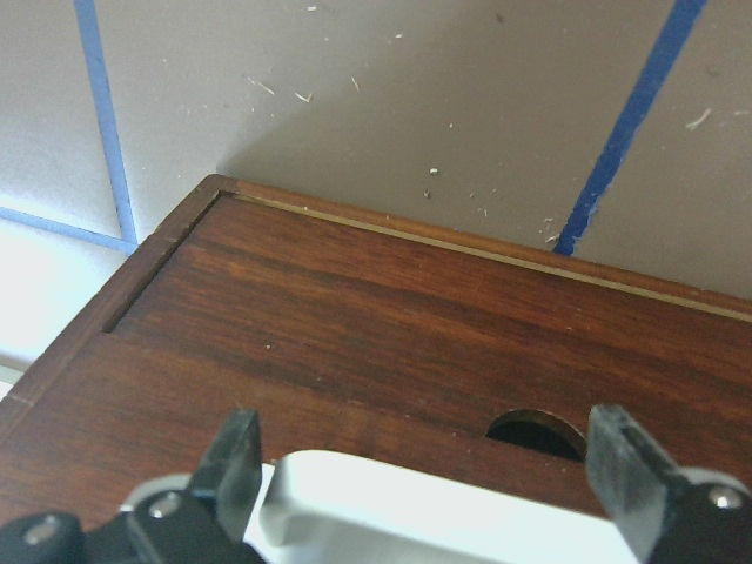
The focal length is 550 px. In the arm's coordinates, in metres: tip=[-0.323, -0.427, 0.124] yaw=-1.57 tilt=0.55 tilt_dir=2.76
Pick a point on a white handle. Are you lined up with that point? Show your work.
White handle: pixel (434, 507)
Going straight down, the gripper lands at: (425, 414)
Error right in the picture ≈ 0.007 m
Error up in the picture ≈ -0.005 m
Picture right, in the arm's axes = (cos(yaw), sin(yaw)) = (cos(-1.57), sin(-1.57)) = (0.001, -1.000)
Picture up, in the arm's axes = (-sin(yaw), cos(yaw)) = (1.000, 0.001)
Move = error right · picture right + error up · picture up = 0.007 · (0.001, -1.000) + (-0.005) · (1.000, 0.001) = (-0.005, -0.007) m
New position = tip + move = (-0.323, -0.427) + (-0.005, -0.007) = (-0.328, -0.434) m
Distance to move = √((-0.005)² + (-0.007)²) = 0.009 m
Lined up (within 0.02 m)? 0.009 < 0.02, so yes
